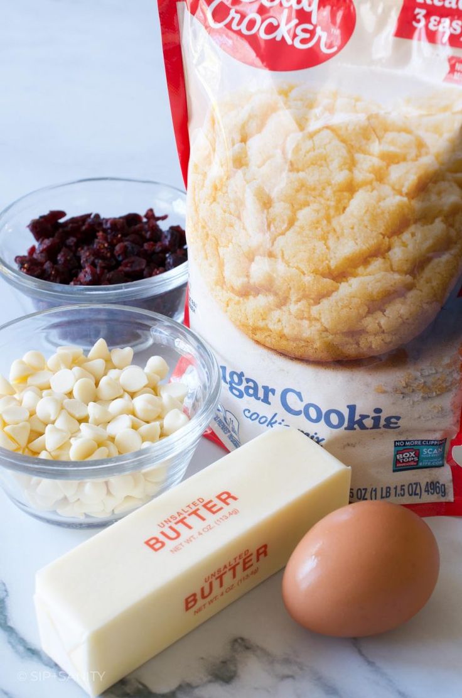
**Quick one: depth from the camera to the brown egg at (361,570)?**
I'd say 47 cm.

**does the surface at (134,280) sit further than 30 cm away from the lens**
Yes.

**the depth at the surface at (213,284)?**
The camera is 56 cm from the surface at (213,284).

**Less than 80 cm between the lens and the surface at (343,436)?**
Yes.

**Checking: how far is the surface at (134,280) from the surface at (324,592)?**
Roughly 21 cm in a straight line.

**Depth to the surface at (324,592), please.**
Estimated at 48 cm.

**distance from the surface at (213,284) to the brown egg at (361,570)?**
My estimate is 14 cm.

